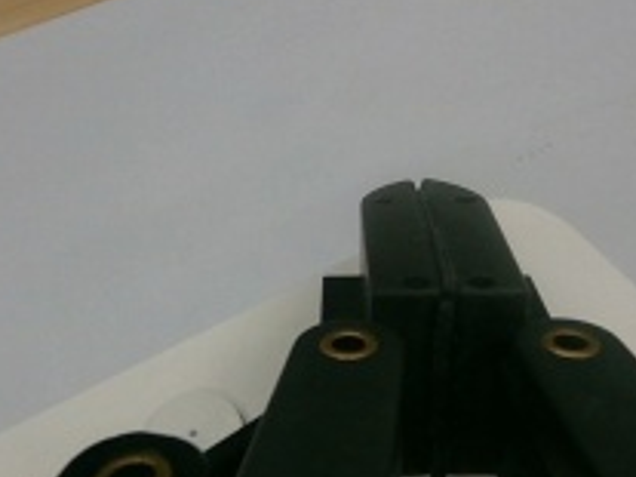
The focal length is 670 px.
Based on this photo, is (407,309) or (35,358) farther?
(35,358)

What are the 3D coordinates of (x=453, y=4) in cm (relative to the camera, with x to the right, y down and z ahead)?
(4.4, -7.5, 21.6)

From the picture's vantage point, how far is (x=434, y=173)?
0.558 ft

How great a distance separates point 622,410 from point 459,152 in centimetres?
12.3

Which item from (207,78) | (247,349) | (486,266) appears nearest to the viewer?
(486,266)

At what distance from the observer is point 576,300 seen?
108 mm

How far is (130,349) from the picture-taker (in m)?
0.14

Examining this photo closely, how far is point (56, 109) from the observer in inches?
7.74

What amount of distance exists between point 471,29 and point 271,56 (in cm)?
6.2

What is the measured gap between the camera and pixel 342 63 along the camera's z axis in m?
0.20

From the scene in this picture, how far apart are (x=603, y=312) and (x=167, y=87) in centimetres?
14.1

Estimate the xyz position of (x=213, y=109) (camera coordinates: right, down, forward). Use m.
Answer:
(-0.029, -0.036, 0.192)

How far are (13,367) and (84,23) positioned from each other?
0.407 feet

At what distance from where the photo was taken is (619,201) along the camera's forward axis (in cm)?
16.1

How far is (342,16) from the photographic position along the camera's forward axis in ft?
0.71

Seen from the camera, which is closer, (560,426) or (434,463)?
(560,426)

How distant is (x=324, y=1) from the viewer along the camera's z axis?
0.729 feet

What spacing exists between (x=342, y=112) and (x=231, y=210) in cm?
4.4

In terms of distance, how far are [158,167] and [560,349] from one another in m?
0.13

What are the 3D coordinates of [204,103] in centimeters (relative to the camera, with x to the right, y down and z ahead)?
(-3.1, -3.8, 19.4)

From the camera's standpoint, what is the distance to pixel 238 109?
0.19 metres

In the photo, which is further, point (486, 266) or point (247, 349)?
point (247, 349)

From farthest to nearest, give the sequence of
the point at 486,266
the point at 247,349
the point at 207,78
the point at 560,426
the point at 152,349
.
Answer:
1. the point at 207,78
2. the point at 152,349
3. the point at 247,349
4. the point at 486,266
5. the point at 560,426
